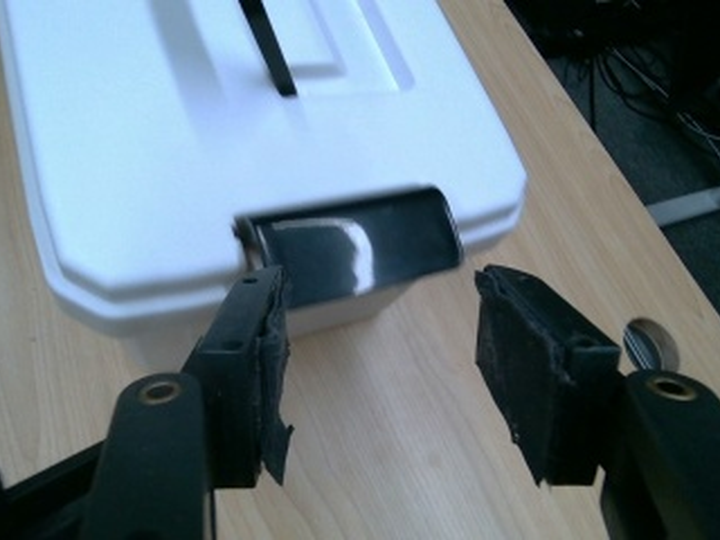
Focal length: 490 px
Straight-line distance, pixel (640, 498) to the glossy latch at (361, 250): 99 mm.
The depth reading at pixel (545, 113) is 439 mm.
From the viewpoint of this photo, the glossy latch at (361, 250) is 150 mm away.
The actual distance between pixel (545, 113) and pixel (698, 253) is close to 1168 mm.
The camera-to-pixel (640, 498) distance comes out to 66 mm.
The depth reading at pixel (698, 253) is 1336 mm.
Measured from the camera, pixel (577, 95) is 1456 mm away.
